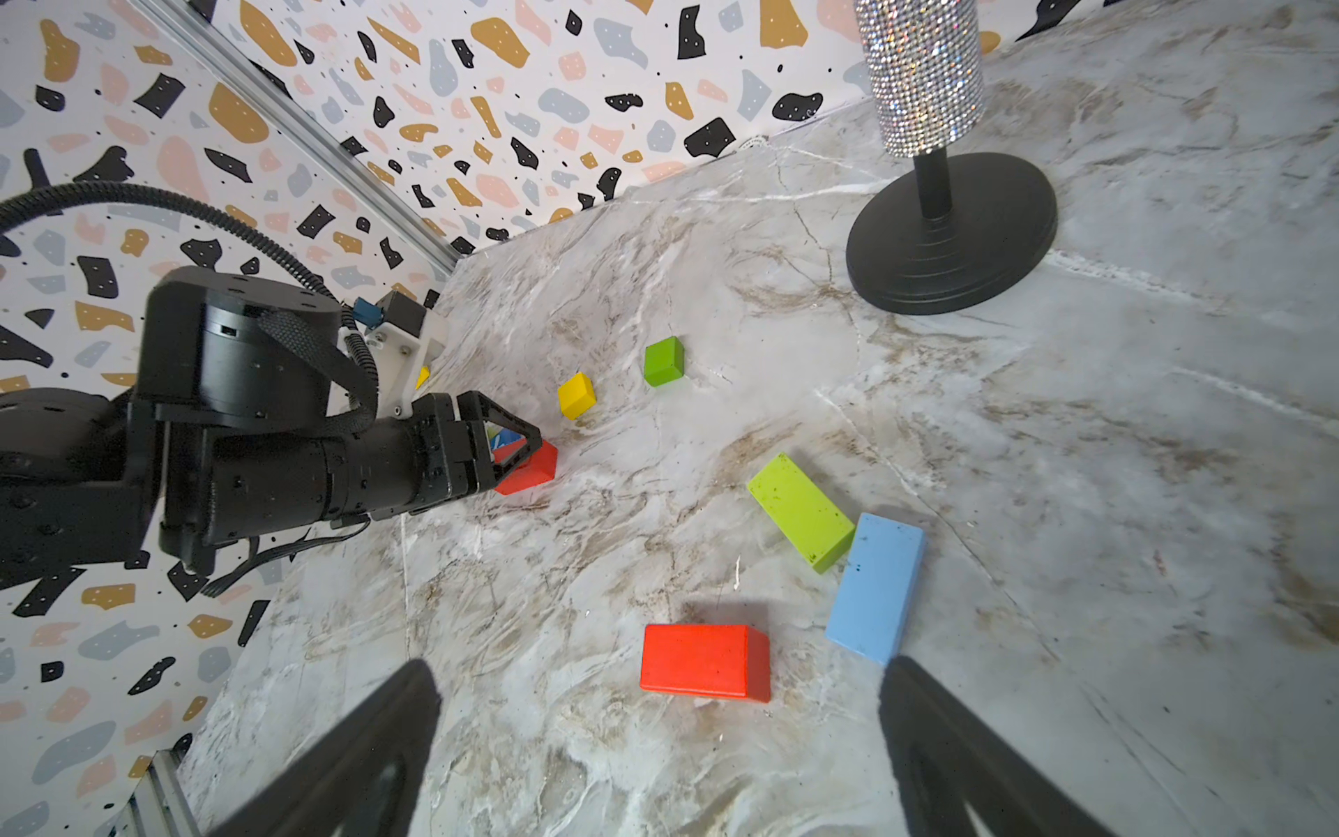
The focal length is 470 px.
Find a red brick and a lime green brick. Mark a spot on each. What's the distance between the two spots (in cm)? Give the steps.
Red brick: at (703, 663), depth ≈ 22.8 cm
Lime green brick: at (800, 511), depth ≈ 25.5 cm
Offset in the image plane ≈ 8.5 cm
Depth offset = 25.5 - 22.8 = 2.7 cm
Total distance = sqrt(offset in the image plane^2 + depth offset^2) = sqrt(8.5^2 + 2.7^2) = 8.9 cm
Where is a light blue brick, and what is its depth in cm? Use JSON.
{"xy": [877, 586], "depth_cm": 21.8}
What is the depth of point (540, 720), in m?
0.298
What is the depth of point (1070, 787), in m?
0.168
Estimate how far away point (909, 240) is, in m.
0.293
